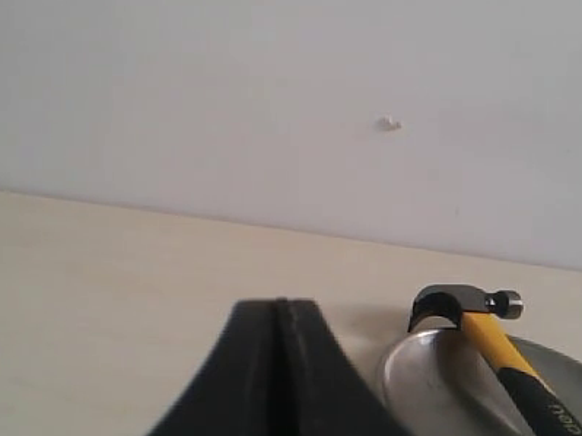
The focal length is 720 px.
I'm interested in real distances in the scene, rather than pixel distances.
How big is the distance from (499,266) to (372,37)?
0.27m

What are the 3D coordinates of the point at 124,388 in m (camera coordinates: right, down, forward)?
(-0.105, 0.107, 0.463)

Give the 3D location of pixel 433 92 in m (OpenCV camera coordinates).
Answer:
(0.132, -0.116, 0.658)

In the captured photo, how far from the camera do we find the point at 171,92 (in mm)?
647

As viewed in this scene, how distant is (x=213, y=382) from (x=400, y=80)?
591 mm

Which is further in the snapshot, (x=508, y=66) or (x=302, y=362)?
(x=508, y=66)

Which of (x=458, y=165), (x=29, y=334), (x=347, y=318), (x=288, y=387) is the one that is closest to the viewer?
(x=288, y=387)

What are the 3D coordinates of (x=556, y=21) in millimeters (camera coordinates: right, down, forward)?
(234, -174, 632)

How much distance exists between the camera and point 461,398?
51.5 cm

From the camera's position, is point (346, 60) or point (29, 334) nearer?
point (29, 334)

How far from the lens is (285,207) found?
708 millimetres

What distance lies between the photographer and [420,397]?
505 millimetres

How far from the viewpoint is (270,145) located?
0.68 meters

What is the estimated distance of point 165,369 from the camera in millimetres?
487

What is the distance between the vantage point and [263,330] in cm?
10.3

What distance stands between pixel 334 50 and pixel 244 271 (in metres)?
0.21

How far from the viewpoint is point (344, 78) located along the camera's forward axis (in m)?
0.65

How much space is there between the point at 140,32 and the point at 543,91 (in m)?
0.37

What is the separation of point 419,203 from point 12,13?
0.41m

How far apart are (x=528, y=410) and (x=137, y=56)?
0.42 meters

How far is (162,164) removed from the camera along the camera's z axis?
0.68 metres

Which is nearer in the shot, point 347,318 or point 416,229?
point 347,318

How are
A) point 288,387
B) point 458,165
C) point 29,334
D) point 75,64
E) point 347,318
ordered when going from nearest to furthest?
point 288,387
point 29,334
point 347,318
point 75,64
point 458,165
